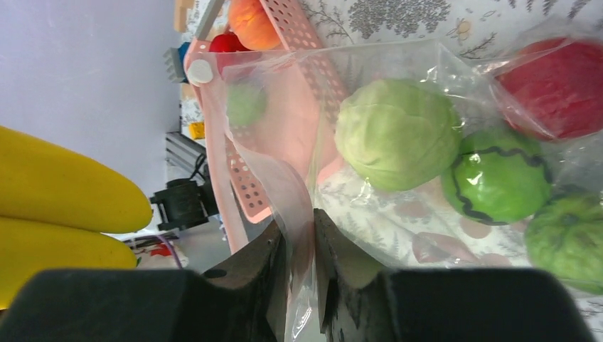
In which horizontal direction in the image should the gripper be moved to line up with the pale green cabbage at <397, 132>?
Right.
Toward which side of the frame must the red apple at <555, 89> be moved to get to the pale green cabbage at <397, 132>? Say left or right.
Left.
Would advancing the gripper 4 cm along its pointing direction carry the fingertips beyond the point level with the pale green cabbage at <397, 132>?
No.
